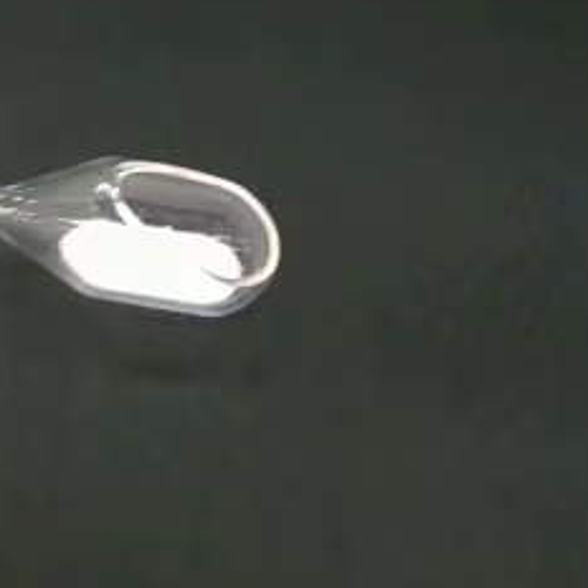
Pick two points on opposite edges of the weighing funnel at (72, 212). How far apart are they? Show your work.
Physical size ≈ 3.0 cm
Endpoints: (60, 280), (81, 163)
Size in the image = sqrt((81 - 60)^2 + (280 - 163)^2) = 119 px
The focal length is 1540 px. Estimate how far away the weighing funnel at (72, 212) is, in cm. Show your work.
Distance from the camera = focal length * physical size / size in the image = 1540 * 3.0 / 119 = 38.8 cm
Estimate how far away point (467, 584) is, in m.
0.365
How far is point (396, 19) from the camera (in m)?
0.460
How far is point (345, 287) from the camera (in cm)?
40.6
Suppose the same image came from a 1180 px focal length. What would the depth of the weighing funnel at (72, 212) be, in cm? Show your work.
Distance from the camera = focal length * physical size / size in the image = 1180 * 3.0 / 119 = 29.7 cm
